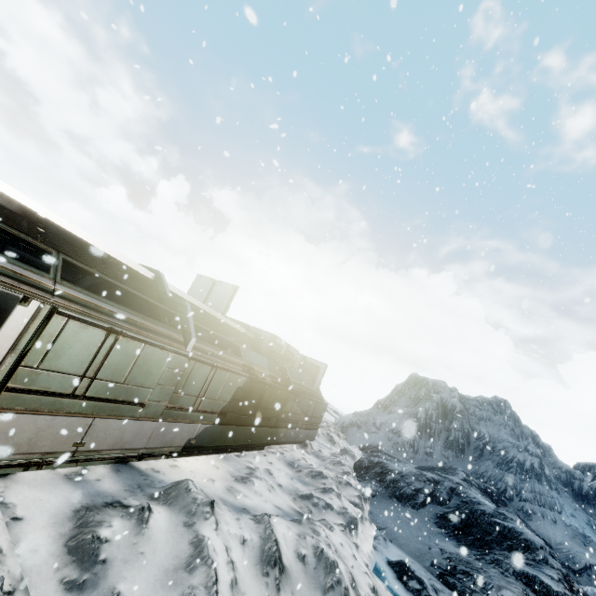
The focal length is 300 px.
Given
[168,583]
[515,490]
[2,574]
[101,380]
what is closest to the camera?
[2,574]

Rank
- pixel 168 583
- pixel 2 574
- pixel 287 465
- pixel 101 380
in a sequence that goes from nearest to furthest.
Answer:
pixel 2 574 → pixel 168 583 → pixel 101 380 → pixel 287 465

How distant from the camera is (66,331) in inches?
214

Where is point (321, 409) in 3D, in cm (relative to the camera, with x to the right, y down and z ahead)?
(156, 731, 1958)

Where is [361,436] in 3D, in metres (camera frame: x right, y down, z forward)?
(6.74, 14.60, 31.47)

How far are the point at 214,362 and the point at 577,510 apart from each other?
37809 mm

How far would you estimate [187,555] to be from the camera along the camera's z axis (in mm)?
5191

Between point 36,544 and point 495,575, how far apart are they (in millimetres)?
14002

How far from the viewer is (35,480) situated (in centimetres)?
540

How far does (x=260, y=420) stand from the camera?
41.6ft

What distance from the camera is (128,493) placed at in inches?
243

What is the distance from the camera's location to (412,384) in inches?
1499

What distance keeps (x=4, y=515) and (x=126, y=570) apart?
204 cm

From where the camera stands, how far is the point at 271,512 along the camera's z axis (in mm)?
8266

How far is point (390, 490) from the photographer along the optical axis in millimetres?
16734

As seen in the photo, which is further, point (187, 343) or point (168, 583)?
point (187, 343)

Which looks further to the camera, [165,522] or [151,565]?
[165,522]

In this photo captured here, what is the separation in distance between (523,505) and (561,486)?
30.9ft

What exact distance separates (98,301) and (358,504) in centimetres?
1394

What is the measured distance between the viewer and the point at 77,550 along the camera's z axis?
4535 mm

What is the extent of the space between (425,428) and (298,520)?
90.9ft

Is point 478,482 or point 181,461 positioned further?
point 478,482

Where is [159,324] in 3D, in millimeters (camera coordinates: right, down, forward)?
(-3673, 705, 7914)
